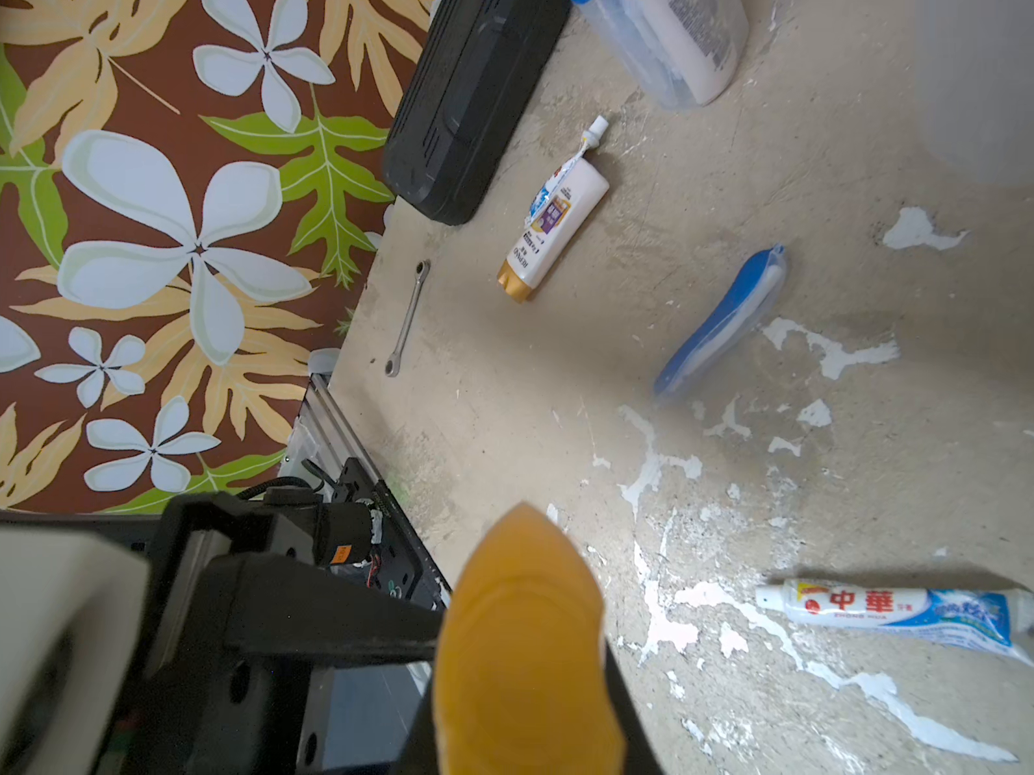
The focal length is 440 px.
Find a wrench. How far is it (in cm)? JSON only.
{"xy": [423, 267], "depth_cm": 53.4}
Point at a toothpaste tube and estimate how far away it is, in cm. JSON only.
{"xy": [968, 619], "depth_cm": 18.2}
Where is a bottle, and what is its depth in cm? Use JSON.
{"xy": [678, 37], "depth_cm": 26.3}
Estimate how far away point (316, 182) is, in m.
0.603
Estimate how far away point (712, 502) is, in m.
0.269
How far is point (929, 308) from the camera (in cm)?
21.4
